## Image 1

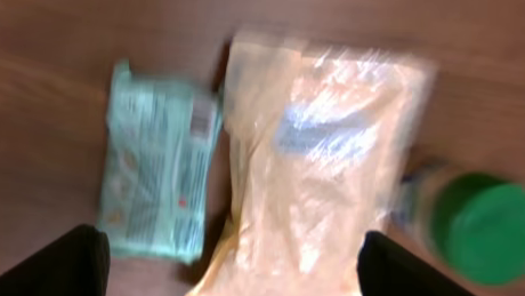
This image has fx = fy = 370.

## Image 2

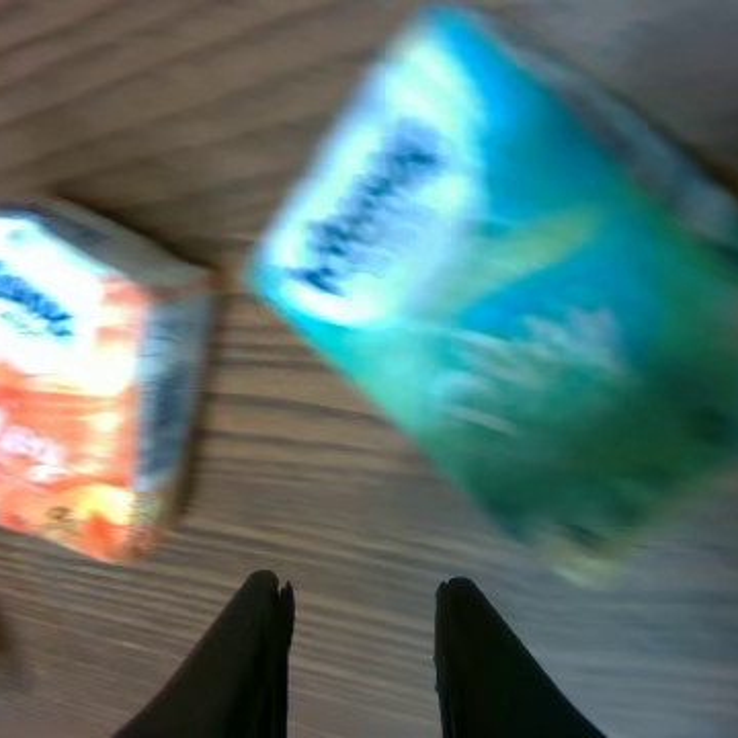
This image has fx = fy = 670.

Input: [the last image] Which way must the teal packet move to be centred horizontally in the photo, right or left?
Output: left
